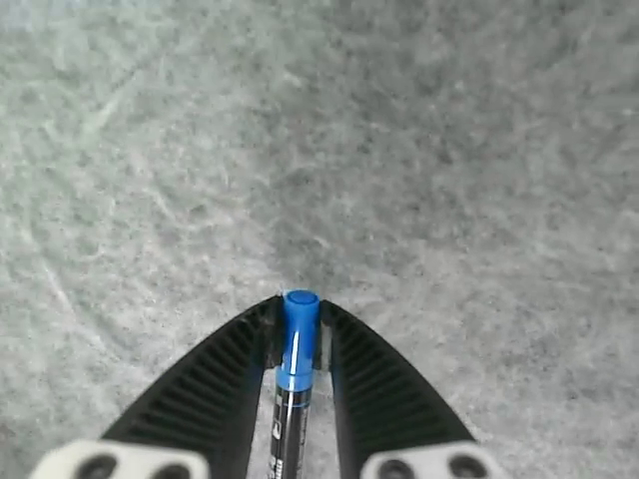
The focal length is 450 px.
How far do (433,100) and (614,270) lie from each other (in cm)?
6.9

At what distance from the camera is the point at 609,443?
14.7cm

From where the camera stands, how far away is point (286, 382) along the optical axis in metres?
0.12

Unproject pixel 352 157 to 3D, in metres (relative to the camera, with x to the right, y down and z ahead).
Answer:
(0.006, -0.021, 0.116)

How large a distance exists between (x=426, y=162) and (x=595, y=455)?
0.12 metres

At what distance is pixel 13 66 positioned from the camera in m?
0.11

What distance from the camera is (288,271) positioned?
0.13 m

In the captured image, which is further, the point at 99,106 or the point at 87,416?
the point at 87,416

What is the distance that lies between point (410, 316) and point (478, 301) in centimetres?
2.0

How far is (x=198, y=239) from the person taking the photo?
0.13 metres

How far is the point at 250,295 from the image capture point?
0.436 feet

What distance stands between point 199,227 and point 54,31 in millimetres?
59

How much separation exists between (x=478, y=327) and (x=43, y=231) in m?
0.13

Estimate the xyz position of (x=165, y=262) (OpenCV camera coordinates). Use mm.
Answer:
(-47, 7, 131)

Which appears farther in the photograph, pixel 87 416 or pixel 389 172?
pixel 87 416

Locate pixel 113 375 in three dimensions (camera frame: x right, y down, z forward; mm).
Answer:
(-70, 44, 147)

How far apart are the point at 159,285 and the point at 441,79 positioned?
0.10 metres

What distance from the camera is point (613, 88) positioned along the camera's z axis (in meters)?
0.11

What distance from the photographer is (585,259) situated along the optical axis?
4.86 inches

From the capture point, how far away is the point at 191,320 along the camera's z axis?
13.7 centimetres

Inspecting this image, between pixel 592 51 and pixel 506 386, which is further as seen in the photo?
pixel 506 386
